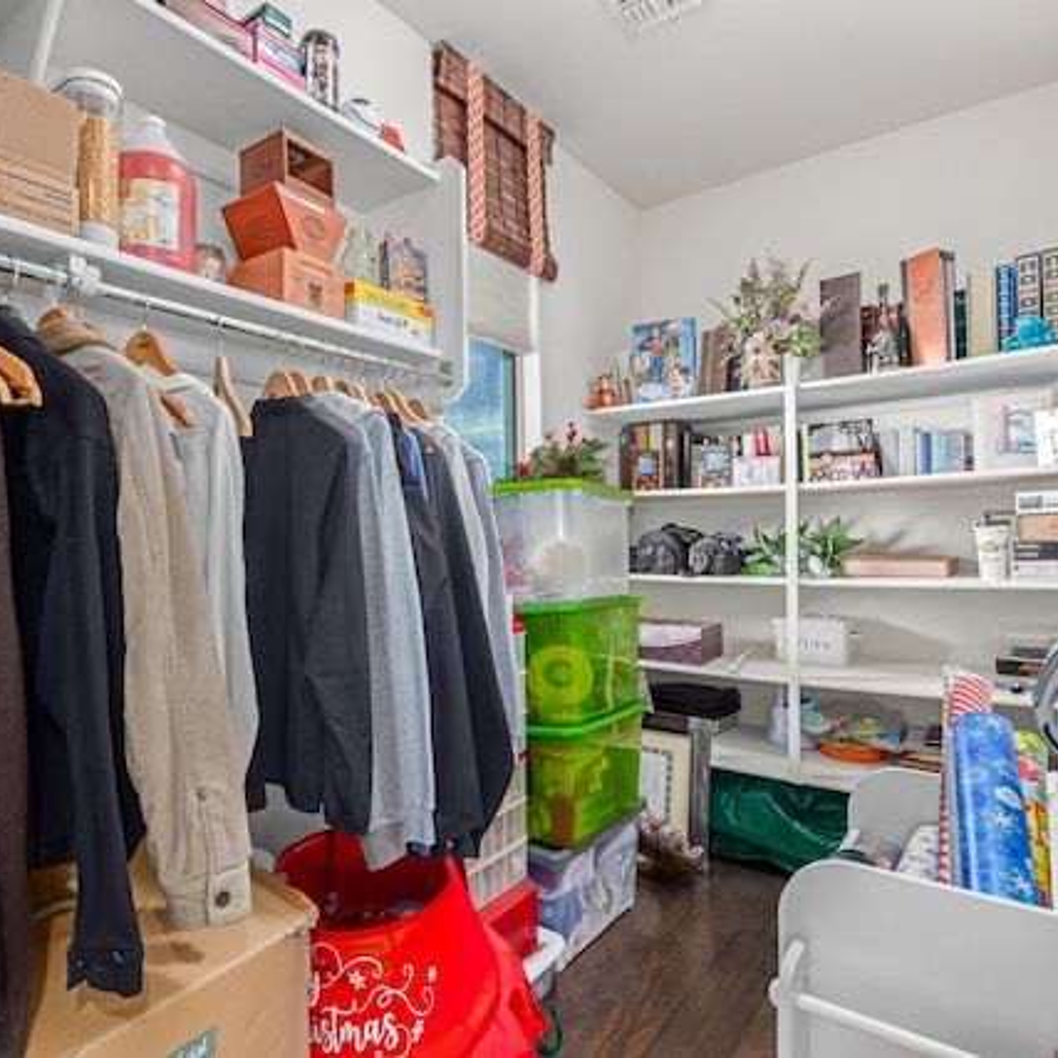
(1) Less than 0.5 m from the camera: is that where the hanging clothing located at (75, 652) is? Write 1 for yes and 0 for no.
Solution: 0
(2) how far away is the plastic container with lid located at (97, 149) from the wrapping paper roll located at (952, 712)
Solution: About 1.72 m apart.
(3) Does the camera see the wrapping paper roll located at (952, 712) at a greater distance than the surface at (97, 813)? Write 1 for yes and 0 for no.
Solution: 1
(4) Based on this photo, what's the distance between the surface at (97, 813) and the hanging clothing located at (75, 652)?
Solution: Straight line: 0.20 m.
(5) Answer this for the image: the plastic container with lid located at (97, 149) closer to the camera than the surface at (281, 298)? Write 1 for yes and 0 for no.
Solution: 1
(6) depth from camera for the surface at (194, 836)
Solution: Looks like 1.15 m.
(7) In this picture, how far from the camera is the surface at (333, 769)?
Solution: It's 1.46 m away.
